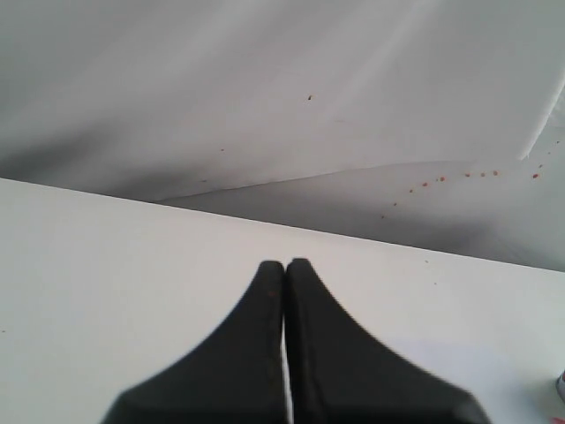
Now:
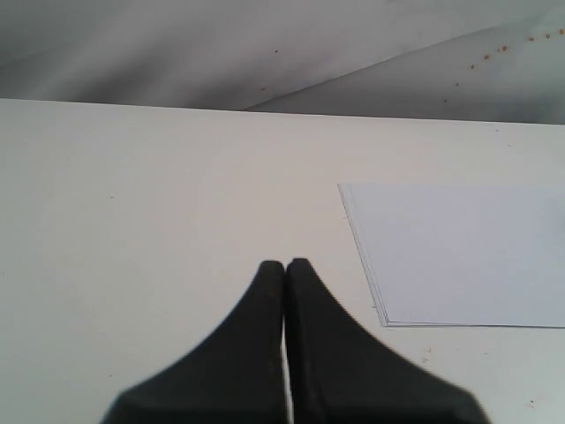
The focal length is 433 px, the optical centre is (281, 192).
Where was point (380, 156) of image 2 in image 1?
hidden
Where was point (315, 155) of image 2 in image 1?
[242, 283]
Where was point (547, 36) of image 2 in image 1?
[482, 175]
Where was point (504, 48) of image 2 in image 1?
[442, 179]
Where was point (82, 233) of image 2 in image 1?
out of view
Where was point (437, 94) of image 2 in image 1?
[376, 209]
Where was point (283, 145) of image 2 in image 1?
[212, 264]
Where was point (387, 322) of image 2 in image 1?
out of view
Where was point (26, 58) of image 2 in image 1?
out of view
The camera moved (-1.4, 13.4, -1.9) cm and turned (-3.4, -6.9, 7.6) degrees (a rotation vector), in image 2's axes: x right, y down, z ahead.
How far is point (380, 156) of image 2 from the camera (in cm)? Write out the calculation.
Match in image 1: hidden, so can't triangulate
Estimated depth ~ 59.1 cm
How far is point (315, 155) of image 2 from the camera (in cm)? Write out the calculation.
Match in image 1: (242, 283)
Lens distortion: small
Without the rotation = (242, 283) rotated by (3.4, 6.9, -7.6) degrees = (305, 257)
Disparity in y = 257 - 155 = 102 px
Pixels from centre = 257 - 192 = 65 px
Depth = (focal length * move down - pixels from centre * move ahead) / disparity = (433 * 13.4 - 65 * (-1.9)) / 102 = (5802.2 - (-123.5)) / 102 = 5925.7 / 102 = 58.1 cm
